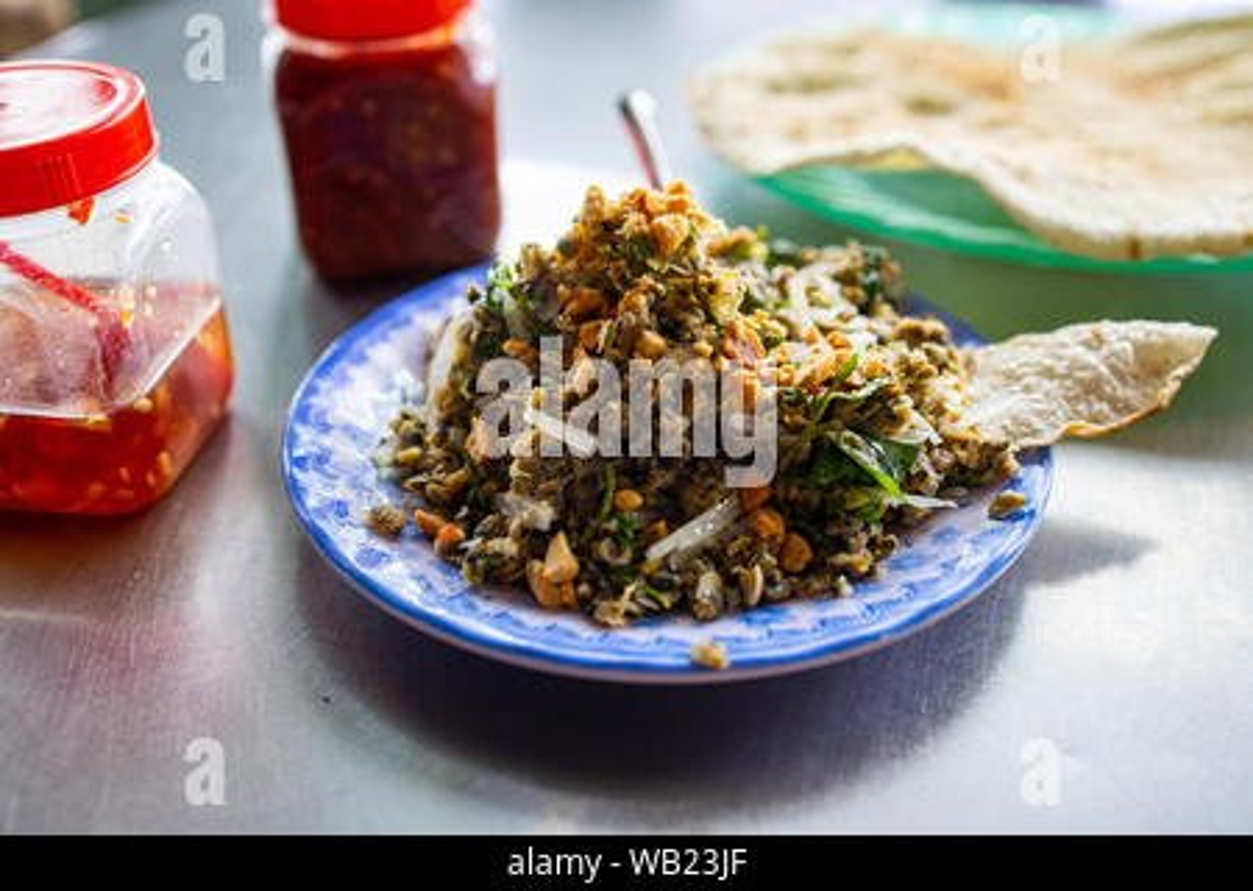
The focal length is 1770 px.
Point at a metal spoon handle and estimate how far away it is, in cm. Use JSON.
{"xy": [647, 135], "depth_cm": 61.8}
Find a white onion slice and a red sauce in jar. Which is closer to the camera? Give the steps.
White onion slice: pixel (446, 357), depth ≈ 50.5 cm
Red sauce in jar: pixel (391, 154), depth ≈ 58.4 cm
Depths: 50.5 < 58.4
Answer: white onion slice
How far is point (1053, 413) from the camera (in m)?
0.488
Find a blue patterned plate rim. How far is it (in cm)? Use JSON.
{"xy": [572, 639], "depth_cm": 41.9}
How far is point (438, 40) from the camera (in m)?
0.579
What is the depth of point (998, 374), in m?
0.513
